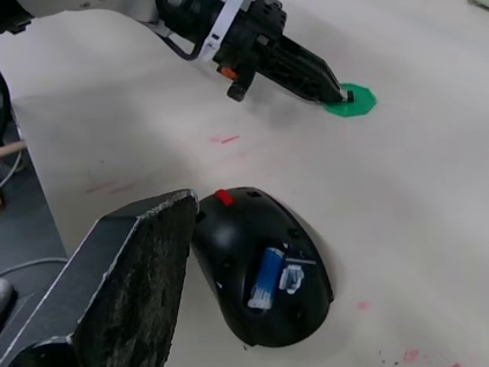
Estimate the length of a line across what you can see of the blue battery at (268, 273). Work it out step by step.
True size ≈ 3.2 cm
Opposite edges: (258, 309), (276, 248)
Apparent size = √((276 - 258)² + (309 - 248)²) = 64 px
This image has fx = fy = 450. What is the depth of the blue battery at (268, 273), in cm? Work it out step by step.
Distance from the camera = focal length × true size / apparent size = 450 × 3.2 / 64 = 22.5 cm
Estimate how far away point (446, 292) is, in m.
0.243
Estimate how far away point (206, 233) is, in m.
0.247
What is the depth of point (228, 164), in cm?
32.8
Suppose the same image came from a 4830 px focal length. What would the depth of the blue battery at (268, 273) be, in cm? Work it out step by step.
Distance from the camera = focal length × true size / apparent size = 4830 × 3.2 / 64 = 241.5 cm
